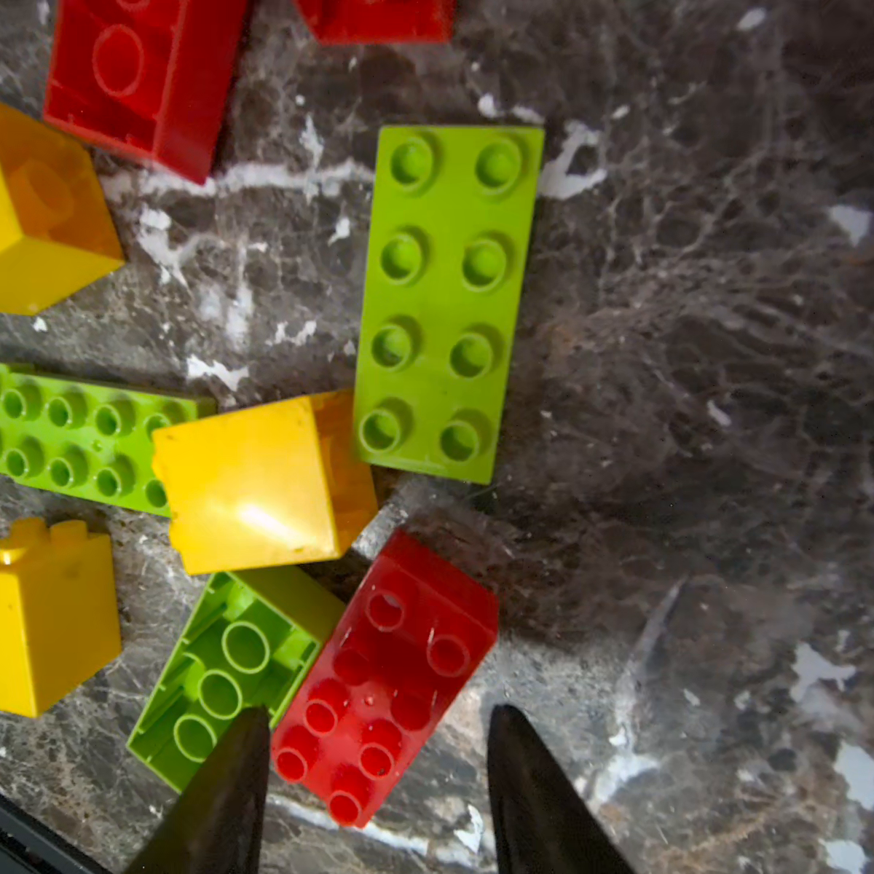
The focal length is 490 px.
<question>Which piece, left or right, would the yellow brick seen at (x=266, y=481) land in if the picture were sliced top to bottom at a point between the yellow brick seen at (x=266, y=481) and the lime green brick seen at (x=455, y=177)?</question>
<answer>left</answer>
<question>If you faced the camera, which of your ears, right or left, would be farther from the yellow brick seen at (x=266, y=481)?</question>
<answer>left</answer>
